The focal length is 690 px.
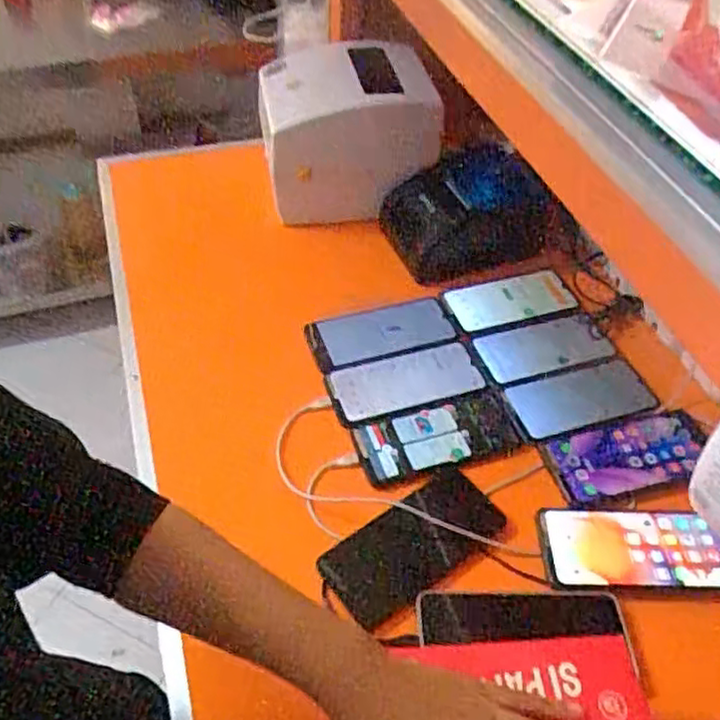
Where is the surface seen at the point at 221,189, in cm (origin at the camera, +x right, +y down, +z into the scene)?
(-23.4, -28.8, 116.8)

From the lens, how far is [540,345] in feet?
2.548

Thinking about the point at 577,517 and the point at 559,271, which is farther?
the point at 559,271

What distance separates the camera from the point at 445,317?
805 mm

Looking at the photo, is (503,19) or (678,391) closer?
(503,19)

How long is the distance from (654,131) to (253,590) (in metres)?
0.389

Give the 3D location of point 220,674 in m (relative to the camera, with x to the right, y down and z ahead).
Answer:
(-0.106, 0.238, 0.523)

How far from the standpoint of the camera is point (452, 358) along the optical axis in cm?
75.9

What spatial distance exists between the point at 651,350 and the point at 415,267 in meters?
0.336

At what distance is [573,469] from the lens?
0.666 m

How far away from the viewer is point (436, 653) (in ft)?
1.485

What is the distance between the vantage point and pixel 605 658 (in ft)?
1.473

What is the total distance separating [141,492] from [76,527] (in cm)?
4.4

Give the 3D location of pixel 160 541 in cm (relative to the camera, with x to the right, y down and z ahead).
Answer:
(-12.8, 11.7, 44.5)

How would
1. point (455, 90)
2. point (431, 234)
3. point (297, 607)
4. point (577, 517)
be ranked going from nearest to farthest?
point (297, 607) → point (577, 517) → point (455, 90) → point (431, 234)

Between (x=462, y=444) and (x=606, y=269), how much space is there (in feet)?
1.110

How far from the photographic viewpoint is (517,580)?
1.960ft

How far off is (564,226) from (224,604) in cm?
61.4

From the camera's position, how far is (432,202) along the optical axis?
0.873 meters

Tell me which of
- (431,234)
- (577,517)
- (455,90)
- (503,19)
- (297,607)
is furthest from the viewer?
(431,234)

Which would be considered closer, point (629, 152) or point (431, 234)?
point (629, 152)

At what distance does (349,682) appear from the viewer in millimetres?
405

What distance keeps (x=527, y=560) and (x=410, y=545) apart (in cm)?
10.7
